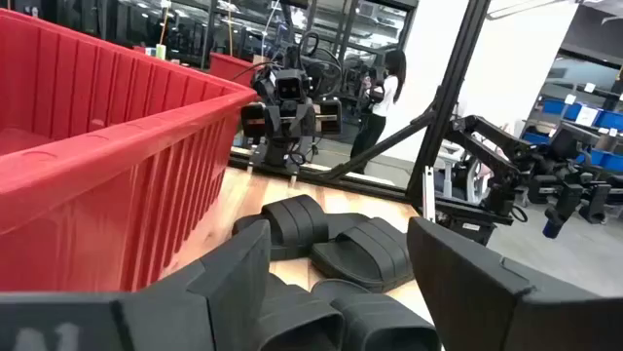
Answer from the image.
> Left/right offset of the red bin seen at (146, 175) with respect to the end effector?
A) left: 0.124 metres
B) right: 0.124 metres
A
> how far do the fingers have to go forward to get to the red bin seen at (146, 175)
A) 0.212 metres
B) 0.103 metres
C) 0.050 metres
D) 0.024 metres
B
